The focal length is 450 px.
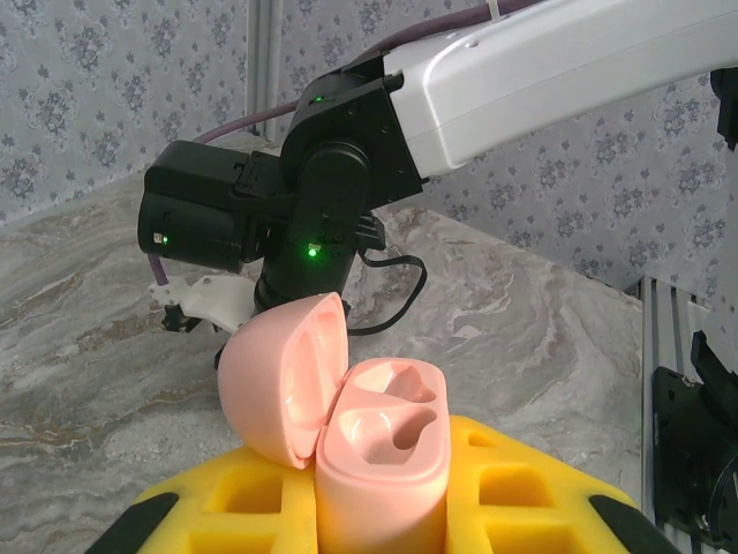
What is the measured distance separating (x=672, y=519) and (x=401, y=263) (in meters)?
0.383

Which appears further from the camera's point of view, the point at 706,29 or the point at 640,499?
the point at 640,499

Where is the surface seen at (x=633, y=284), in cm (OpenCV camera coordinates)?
(41.7, 1.1, 72.3)

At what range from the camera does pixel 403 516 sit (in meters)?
0.061

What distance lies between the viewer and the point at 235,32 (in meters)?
0.743

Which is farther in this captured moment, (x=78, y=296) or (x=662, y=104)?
(x=662, y=104)

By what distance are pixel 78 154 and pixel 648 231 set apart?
80.5 centimetres

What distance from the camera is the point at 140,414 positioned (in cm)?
37.3

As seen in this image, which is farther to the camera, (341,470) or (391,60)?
(391,60)

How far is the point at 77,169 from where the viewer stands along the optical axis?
590 mm

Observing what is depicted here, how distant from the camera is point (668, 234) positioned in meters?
0.663

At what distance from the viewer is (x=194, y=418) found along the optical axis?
14.97 inches

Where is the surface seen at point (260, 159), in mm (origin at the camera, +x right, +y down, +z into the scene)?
(-69, -71, 272)

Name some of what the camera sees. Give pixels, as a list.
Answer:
- pink charging case (381,462)

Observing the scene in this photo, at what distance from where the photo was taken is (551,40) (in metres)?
0.199

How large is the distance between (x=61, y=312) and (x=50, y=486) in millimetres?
180

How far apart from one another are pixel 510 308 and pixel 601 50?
40.8 cm

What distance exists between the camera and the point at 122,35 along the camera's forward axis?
57.1 centimetres
